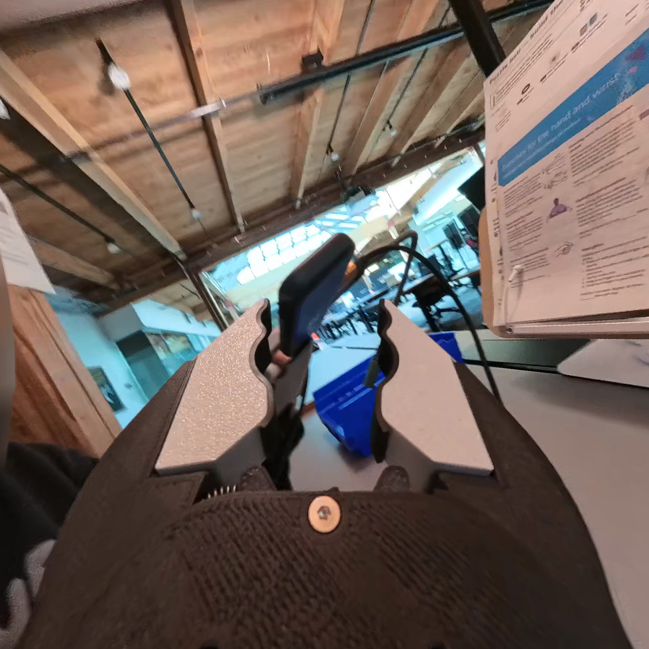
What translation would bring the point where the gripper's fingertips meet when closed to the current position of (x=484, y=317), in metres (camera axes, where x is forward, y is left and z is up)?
(0.315, -0.275, -0.003)

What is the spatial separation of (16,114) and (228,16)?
1810 millimetres

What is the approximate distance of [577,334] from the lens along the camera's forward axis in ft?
1.029

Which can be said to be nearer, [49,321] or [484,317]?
[484,317]

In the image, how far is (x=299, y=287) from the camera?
11.1 centimetres

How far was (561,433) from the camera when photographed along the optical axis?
1.045ft

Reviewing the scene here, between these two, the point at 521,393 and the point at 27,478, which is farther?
the point at 521,393

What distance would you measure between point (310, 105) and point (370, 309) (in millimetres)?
2746

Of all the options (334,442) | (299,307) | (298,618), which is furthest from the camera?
(334,442)

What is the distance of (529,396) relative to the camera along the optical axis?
16.10 inches

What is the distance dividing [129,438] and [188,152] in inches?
162.98

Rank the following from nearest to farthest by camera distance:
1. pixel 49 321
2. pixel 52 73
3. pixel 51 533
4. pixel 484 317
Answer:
1. pixel 51 533
2. pixel 484 317
3. pixel 49 321
4. pixel 52 73

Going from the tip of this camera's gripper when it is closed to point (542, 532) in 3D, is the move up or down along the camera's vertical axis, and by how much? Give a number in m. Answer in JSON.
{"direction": "down", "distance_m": 0.053}

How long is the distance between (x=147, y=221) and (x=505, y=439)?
456.7 cm

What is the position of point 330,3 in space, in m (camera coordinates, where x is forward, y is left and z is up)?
(2.311, -0.047, 2.724)

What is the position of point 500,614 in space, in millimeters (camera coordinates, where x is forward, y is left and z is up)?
(39, -25, -42)

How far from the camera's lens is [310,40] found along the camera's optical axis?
271.4 cm

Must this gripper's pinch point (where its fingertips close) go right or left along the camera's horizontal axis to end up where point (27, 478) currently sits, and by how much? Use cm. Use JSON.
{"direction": "left", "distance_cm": 34.8}

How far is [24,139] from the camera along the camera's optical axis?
2.258 meters

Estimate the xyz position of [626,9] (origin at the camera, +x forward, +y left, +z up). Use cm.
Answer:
(28.4, -31.5, 32.9)

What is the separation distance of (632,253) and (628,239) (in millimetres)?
15

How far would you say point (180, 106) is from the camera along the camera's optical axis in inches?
106.41

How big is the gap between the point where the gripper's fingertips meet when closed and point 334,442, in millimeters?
518

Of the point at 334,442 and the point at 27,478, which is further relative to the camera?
the point at 334,442

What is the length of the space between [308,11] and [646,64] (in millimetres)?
3421

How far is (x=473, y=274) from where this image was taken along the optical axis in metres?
2.117

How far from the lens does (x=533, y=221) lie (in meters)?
0.377
